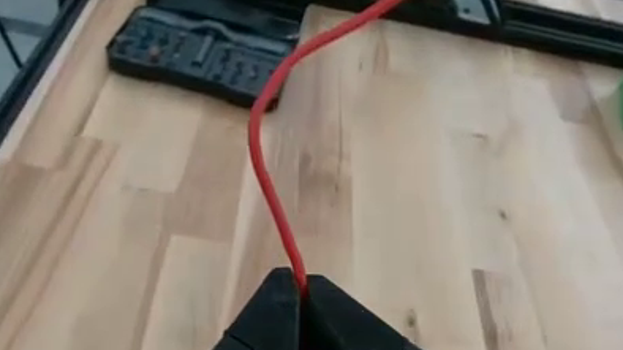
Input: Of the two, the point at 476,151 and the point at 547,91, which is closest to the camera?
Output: the point at 476,151
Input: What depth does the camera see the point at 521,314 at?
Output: 37.6 cm
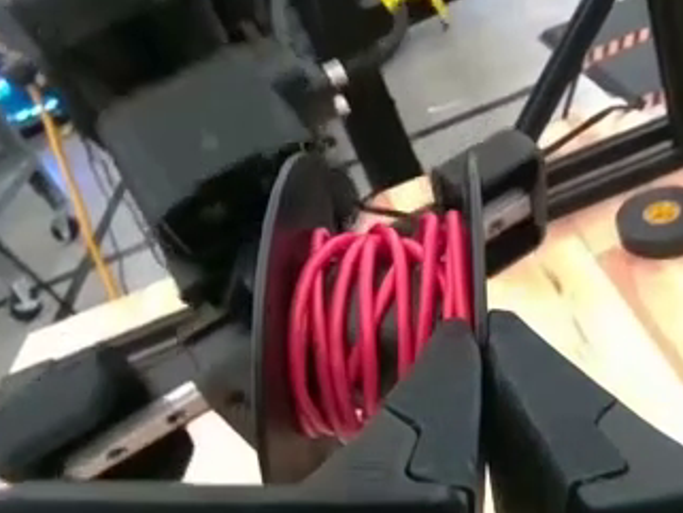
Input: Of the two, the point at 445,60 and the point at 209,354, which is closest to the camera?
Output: the point at 209,354
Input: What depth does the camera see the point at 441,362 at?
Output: 8.3 cm
